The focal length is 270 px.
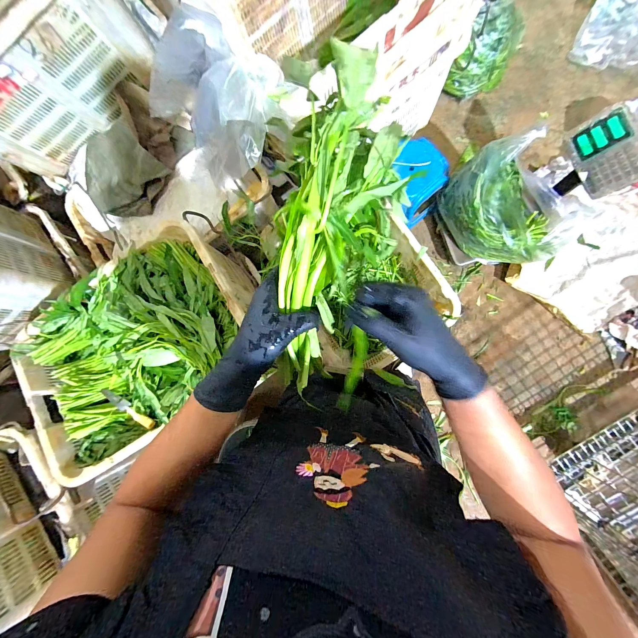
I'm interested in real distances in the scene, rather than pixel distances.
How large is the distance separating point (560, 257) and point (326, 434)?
141.2cm

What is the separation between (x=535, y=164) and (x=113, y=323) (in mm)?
1739

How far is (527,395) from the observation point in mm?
1189

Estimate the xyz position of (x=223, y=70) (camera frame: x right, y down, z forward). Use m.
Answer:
(-0.223, -0.581, 0.634)

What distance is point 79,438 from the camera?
0.737 metres

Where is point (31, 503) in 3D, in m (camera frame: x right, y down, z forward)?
(-0.757, 0.487, 0.715)

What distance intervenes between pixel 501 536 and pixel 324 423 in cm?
20.3

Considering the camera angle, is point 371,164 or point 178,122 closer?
point 371,164

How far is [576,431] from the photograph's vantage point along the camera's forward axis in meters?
1.135

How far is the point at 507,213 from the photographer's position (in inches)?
39.08

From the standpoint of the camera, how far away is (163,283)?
2.365 ft

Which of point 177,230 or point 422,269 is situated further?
point 422,269

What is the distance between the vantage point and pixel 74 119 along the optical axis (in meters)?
0.855

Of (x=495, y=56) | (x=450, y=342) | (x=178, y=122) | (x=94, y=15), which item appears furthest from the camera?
(x=495, y=56)

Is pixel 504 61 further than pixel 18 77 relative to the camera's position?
Yes

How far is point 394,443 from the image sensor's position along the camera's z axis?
0.337 metres

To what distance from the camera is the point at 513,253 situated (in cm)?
102.1

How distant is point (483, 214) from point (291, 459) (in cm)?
106.4

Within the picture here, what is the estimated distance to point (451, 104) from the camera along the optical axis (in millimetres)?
1317

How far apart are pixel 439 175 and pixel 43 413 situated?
1.530m

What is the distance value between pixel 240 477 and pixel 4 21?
3.728ft

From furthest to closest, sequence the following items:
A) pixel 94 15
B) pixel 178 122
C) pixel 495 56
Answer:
pixel 495 56
pixel 178 122
pixel 94 15

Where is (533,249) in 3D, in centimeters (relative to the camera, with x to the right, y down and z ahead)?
(75.0, -24.3, 94.7)
